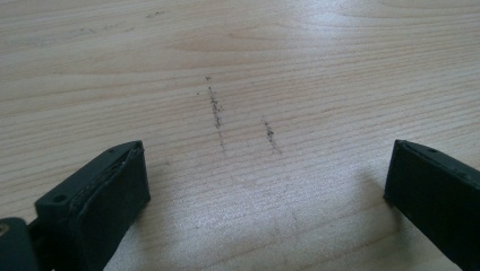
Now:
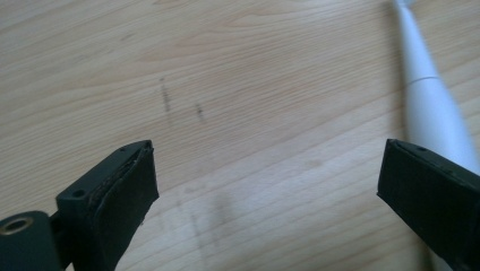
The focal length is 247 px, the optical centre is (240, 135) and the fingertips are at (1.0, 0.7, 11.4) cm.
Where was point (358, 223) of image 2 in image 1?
out of view
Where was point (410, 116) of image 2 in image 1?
out of view
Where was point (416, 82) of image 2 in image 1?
out of view
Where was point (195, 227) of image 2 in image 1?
out of view
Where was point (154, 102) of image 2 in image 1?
[196, 110]
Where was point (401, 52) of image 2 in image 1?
out of view
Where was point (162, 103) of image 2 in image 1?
[209, 113]
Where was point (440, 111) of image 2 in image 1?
out of view
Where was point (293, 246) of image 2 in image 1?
out of view
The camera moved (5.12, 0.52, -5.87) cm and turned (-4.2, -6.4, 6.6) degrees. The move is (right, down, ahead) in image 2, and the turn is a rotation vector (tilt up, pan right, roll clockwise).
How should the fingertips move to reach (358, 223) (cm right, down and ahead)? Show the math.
In image 1: out of view, so can't triangulate
Depth by eye ≈ 12.5 cm
Right of the camera = (x - centre x) · depth / focal length = (358 - 240) · 12.5 / 247 = 6.0 cm
Down from the camera = (y - centre y) · depth / focal length = (223 - 135) · 12.5 / 247 = 4.5 cm
From the fingertips = (right, down, depth) - fingertips = (6.0, 4.5, 12.5) - (1.0, 0.7, 11.4) = (5.0, 3.8, 1.1) cm
Would the fingertips close on that exact spot? no
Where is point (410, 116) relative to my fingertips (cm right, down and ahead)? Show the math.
In image 1: out of view, so can't triangulate
Depth by eye ≈ 13.0 cm
Right of the camera ≈ 9.1 cm
Down from the camera ≈ -1.0 cm
From the fingertips = (right, down, depth) - fingertips = (9.1, -1.0, 13.0) - (1.0, 0.7, 11.4) = (8.1, -1.7, 1.6) cm
Would the fingertips close on that exact spot? no
